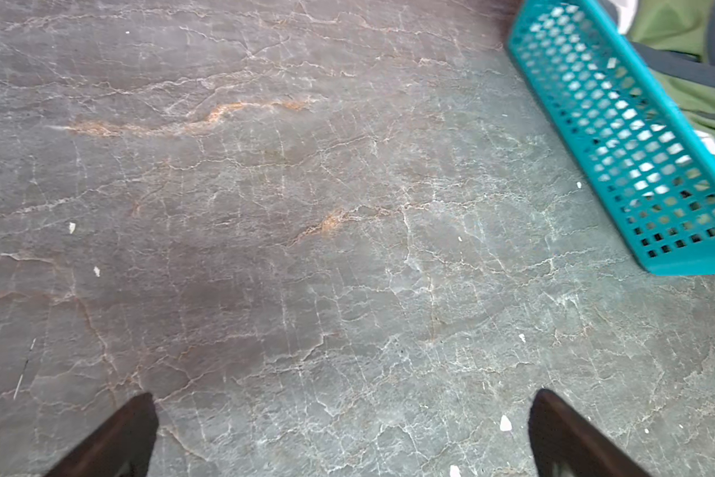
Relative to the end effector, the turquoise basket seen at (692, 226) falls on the right.
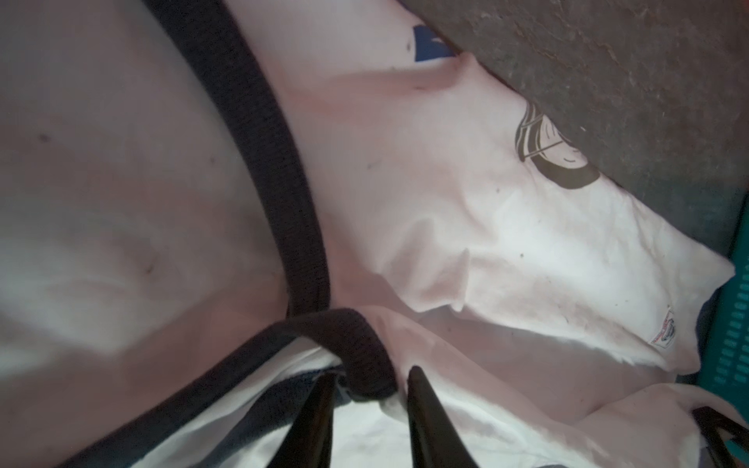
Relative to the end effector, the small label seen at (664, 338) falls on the right.
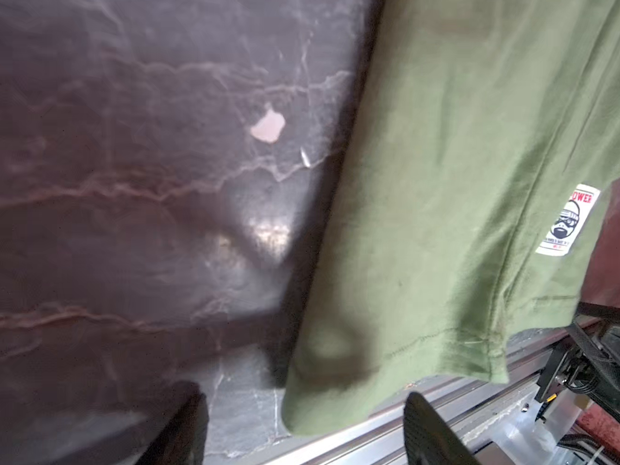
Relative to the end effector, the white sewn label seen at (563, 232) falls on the right.
